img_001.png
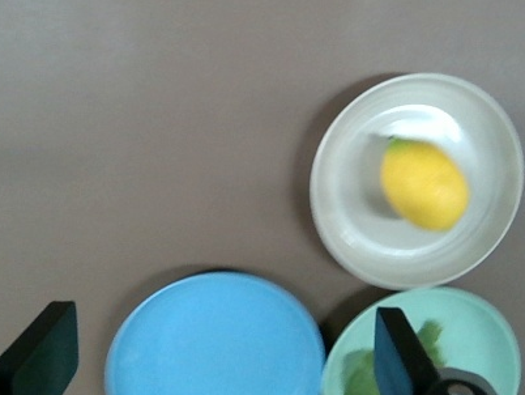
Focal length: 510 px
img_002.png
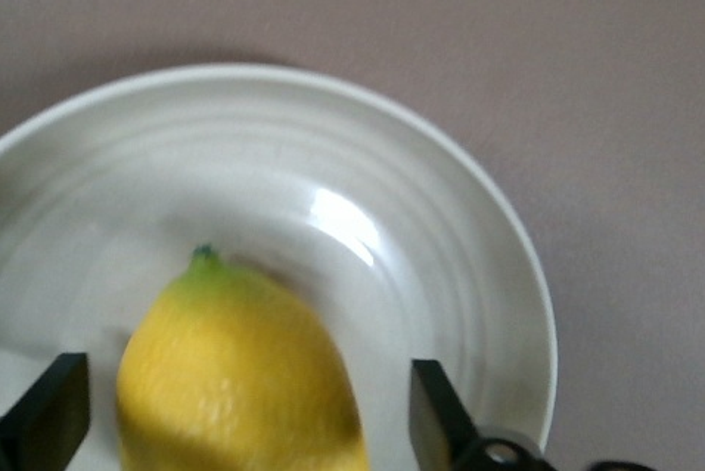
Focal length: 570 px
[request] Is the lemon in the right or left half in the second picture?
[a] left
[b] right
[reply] [a] left
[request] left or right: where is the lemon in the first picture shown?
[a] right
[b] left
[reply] [a] right
